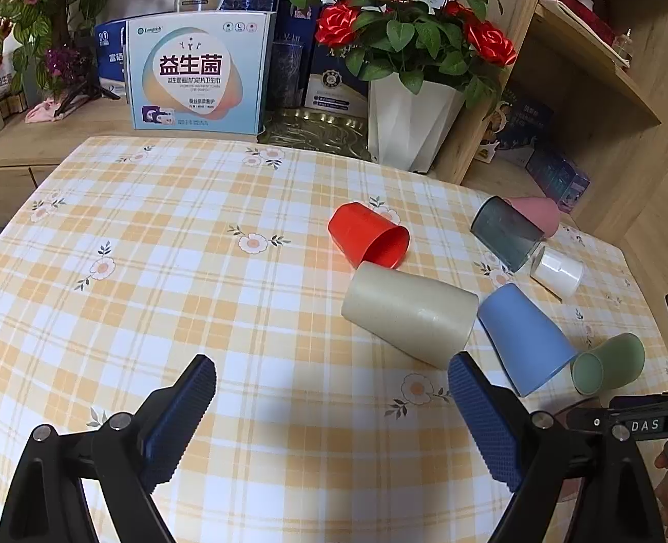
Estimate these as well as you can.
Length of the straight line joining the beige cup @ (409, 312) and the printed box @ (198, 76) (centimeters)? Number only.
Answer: 51.7
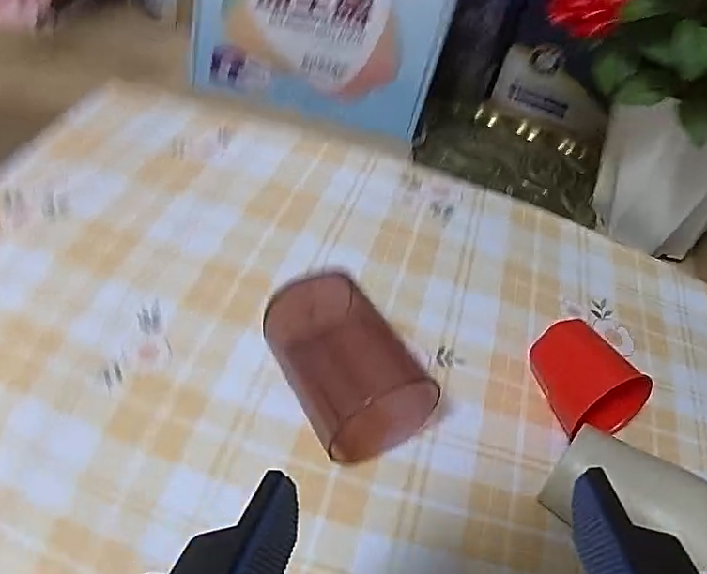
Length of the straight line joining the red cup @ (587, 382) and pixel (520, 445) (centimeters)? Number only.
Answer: 5.9
